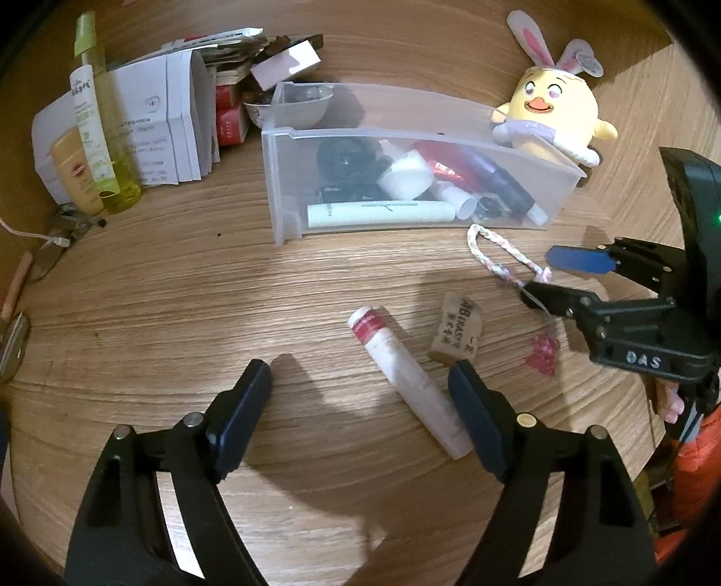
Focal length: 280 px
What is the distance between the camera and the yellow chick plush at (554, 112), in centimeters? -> 24.7
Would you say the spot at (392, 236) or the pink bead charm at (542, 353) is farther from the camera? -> spot at (392, 236)
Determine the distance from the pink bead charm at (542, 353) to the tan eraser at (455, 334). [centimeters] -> 6.7
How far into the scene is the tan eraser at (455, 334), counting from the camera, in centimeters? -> 13.2
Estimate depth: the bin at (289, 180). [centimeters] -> 14.0
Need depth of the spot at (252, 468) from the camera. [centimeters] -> 9.3
